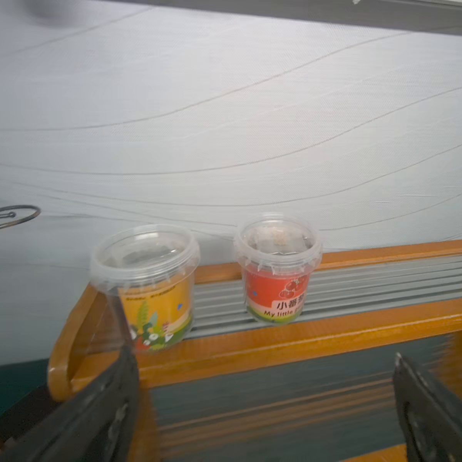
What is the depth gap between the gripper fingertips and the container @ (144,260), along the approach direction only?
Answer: 7.9 cm
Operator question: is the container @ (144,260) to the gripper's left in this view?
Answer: yep
